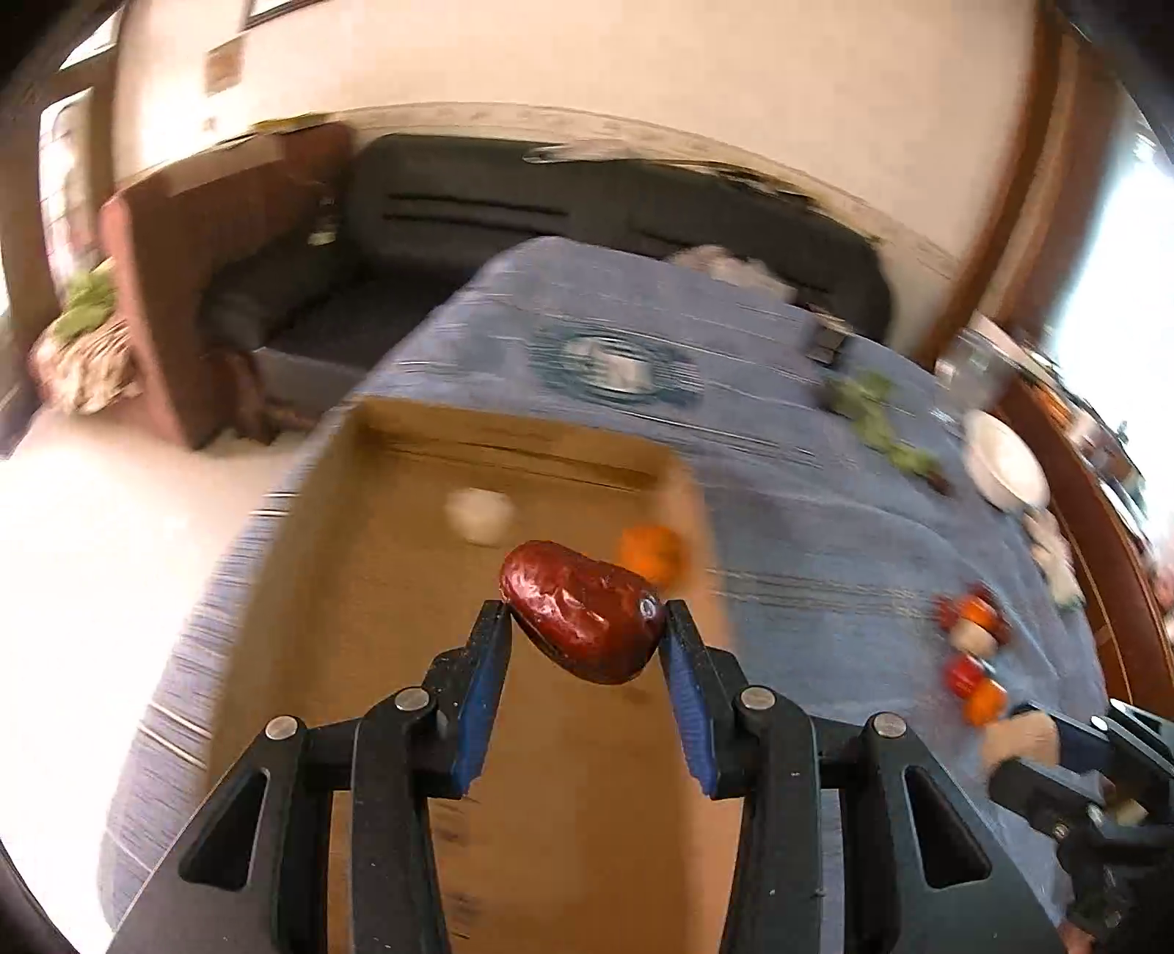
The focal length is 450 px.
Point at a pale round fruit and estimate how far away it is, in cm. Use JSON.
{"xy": [481, 514], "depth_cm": 23.1}
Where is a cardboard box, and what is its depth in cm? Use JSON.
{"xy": [411, 588], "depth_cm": 21.4}
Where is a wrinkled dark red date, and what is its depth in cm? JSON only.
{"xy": [582, 610], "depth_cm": 10.6}
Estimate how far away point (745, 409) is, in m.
0.393
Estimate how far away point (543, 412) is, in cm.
33.2
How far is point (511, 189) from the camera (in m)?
1.105
